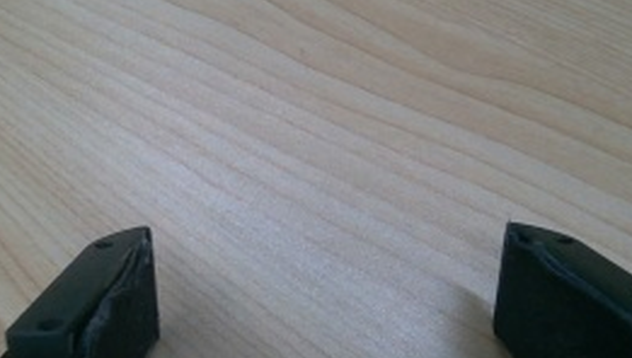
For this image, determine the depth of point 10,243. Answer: Maybe 11.1 cm.
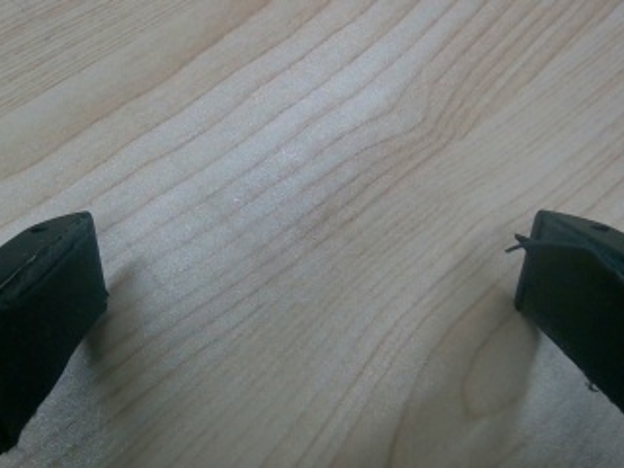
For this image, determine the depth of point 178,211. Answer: Maybe 10.4 cm.
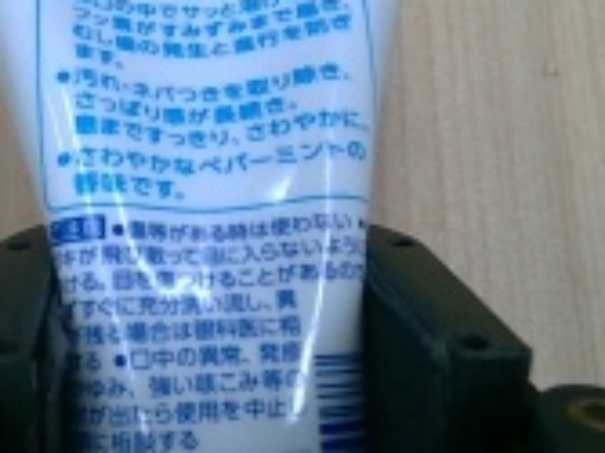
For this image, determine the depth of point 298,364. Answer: Maybe 8.2 cm.
